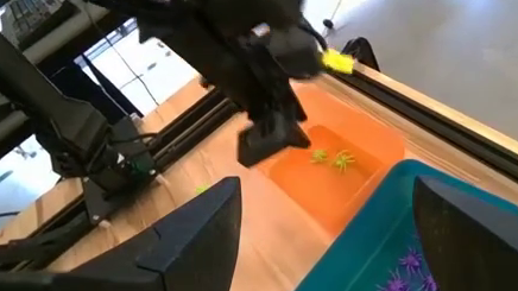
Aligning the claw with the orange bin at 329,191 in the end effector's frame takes 0.03 metres to the right and 0.19 metres down.
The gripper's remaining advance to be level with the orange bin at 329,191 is 0.32 metres.
